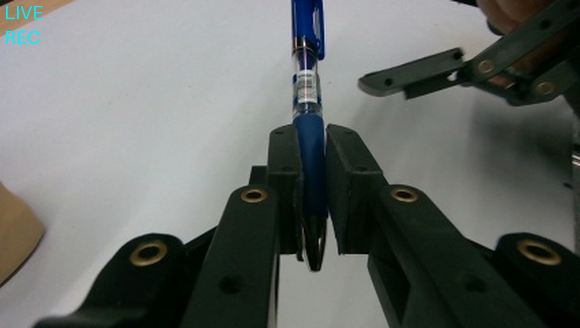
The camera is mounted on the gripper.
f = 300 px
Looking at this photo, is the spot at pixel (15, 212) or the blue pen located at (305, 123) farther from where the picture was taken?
spot at pixel (15, 212)
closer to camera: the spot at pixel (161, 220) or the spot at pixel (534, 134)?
spot at pixel (161, 220)
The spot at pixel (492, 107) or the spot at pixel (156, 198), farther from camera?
spot at pixel (492, 107)
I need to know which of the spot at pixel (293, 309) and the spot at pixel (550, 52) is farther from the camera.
spot at pixel (293, 309)
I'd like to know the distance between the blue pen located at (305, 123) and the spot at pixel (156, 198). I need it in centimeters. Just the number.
13.8
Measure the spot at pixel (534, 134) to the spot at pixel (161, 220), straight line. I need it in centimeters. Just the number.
28.8
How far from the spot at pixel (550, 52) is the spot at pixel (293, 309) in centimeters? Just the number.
16.2
